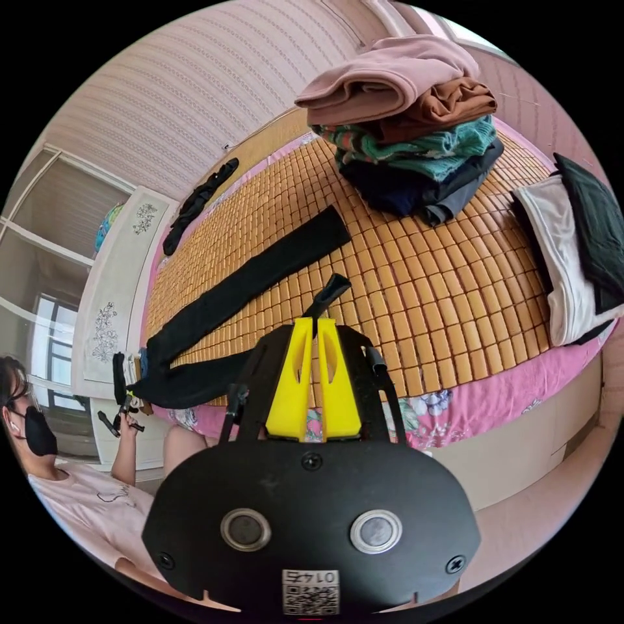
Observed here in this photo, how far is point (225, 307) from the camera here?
53.3 cm

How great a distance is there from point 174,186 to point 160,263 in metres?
1.111

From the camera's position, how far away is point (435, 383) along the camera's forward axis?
24.4cm

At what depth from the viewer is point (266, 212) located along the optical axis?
1.871 ft

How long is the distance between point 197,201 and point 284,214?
99.4 centimetres

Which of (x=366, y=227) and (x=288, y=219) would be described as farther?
(x=288, y=219)

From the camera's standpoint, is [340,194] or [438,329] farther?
[340,194]

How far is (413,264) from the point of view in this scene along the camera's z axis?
302 mm

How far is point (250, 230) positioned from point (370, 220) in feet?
1.409

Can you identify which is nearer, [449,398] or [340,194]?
[449,398]

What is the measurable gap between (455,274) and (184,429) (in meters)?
1.061

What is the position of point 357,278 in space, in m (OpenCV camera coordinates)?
(0.091, -0.078, 0.352)

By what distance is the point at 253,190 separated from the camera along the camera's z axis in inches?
26.86

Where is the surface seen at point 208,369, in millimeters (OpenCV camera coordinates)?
(-324, 162, 506)

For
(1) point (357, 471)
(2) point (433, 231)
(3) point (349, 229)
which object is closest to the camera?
(1) point (357, 471)

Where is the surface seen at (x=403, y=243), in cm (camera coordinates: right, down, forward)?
(18.2, -14.7, 31.7)

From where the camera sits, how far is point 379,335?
1.018 feet

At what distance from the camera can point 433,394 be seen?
0.804ft

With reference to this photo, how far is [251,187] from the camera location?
69.9 cm

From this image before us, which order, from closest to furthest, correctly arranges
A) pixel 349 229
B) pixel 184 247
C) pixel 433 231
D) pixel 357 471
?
pixel 357 471, pixel 433 231, pixel 349 229, pixel 184 247

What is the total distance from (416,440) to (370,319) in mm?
237

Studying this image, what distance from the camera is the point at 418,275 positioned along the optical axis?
0.961ft

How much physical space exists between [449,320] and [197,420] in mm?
800
